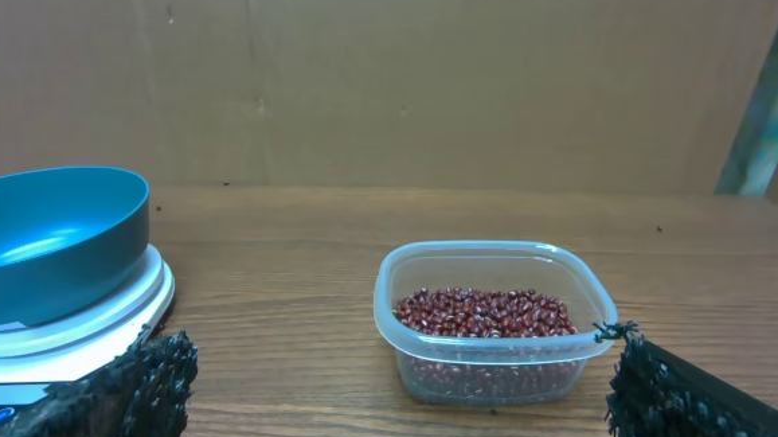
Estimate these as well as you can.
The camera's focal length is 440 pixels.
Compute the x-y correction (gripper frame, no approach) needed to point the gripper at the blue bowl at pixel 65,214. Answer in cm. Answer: To center the blue bowl at pixel 65,214 on the tool axis, the gripper moves 31.6 centimeters to the left and 10.6 centimeters down.
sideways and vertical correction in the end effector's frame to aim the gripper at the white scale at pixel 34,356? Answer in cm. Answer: Move the gripper 25.8 centimeters to the left and 15.1 centimeters down.
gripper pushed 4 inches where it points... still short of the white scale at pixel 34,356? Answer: Yes
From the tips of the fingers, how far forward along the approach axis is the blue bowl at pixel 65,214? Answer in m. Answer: Around 0.280 meters forward.
